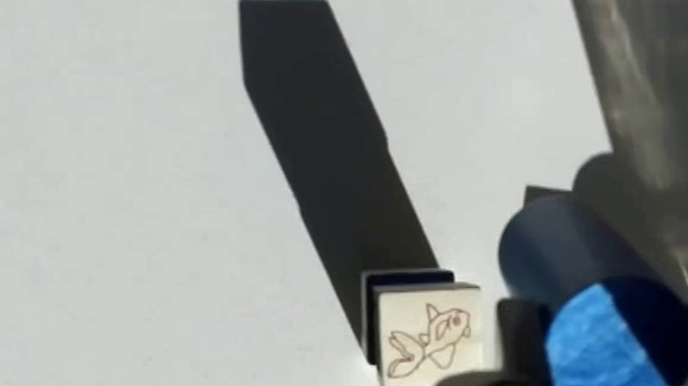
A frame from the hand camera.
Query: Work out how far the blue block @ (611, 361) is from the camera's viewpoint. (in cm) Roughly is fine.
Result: 16 centimetres
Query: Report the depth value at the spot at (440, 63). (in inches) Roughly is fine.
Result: 12 inches
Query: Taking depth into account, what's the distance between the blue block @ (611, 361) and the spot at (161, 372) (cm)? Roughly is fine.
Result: 19 centimetres
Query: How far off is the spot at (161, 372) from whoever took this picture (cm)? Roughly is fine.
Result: 30 centimetres
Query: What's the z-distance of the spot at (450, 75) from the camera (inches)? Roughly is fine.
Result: 12 inches
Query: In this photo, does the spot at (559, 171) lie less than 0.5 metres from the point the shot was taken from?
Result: Yep
